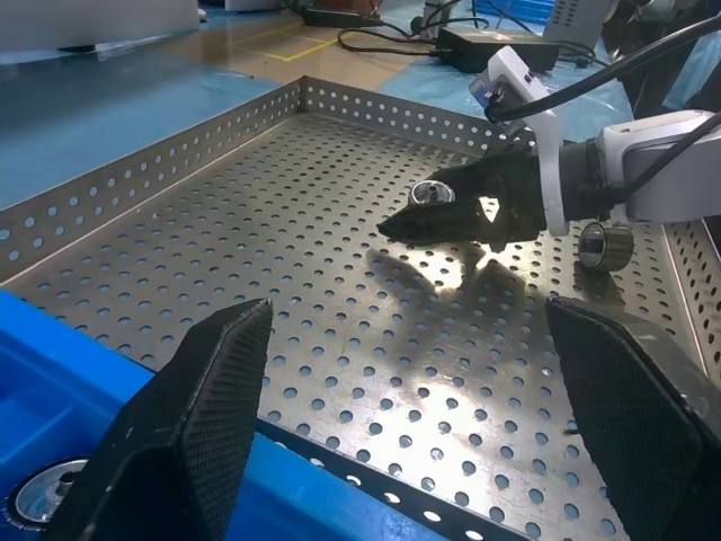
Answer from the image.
1. Has pixel (288, 87) got more than 800 mm of space between it and the camera?
No
2. Could you tell me how far apart pixel (532, 464) and pixel (430, 232) really are (mm)? Number only.
162
3. What distance separates pixel (519, 503) from the camera (mm)? Number only.
174
4. How far is pixel (620, 478) from where the picture was taken (mm)? Number only.
73
